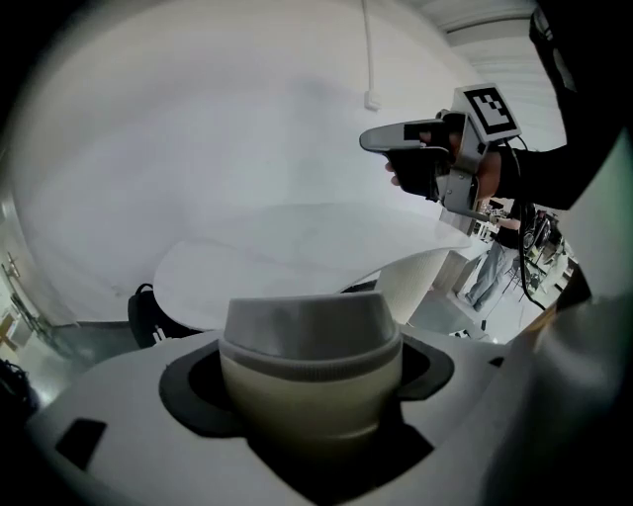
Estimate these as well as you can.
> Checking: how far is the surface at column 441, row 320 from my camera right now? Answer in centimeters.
85.5 cm
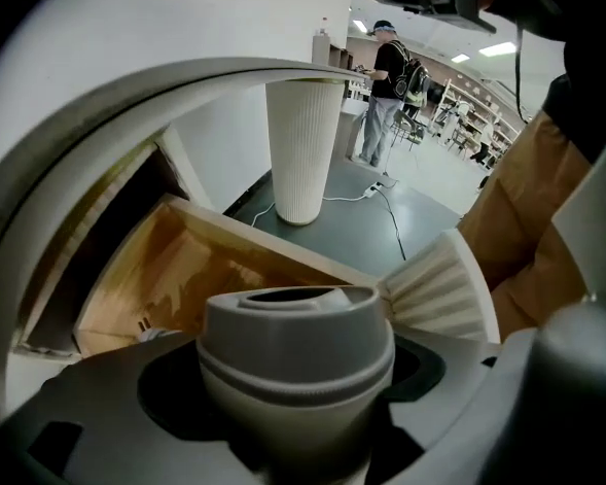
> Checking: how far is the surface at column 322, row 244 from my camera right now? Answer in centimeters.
81.1 cm
